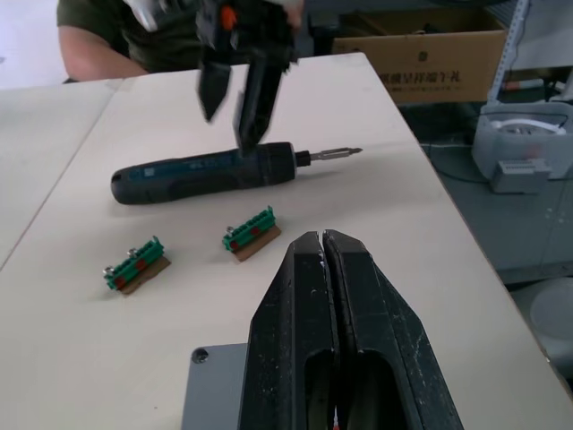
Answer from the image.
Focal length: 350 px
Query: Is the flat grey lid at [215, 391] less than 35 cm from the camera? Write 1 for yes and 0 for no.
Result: 1
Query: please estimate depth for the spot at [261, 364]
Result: Roughly 5.8 cm.
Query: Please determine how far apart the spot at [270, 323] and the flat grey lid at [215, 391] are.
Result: roughly 11.3 cm
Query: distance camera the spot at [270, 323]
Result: Maybe 6.4 cm.
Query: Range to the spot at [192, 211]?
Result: It's about 33.3 cm away.
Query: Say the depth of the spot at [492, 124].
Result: 127.2 cm or so.
